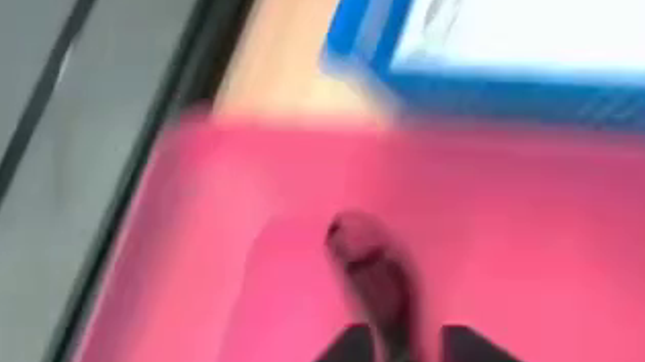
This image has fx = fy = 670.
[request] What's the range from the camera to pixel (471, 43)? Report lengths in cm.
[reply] about 24.8 cm
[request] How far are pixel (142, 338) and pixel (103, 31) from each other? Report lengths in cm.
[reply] about 138.6 cm
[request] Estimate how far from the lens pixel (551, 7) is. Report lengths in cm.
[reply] about 24.2 cm
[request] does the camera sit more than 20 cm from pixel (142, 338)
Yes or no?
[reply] yes
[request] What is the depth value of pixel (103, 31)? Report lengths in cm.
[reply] about 150.8 cm
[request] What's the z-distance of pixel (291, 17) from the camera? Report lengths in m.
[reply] about 0.336 m
